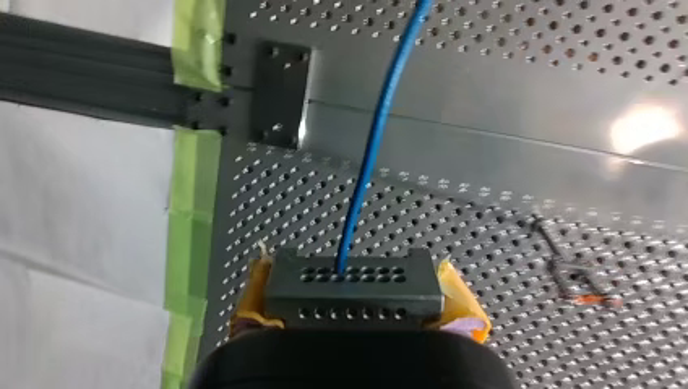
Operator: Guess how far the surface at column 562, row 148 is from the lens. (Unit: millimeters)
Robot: 450 millimeters.
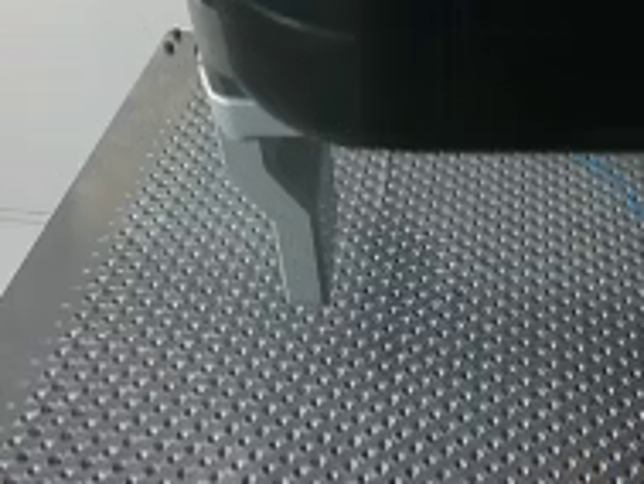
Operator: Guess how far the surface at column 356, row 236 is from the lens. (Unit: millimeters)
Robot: 844 millimeters.
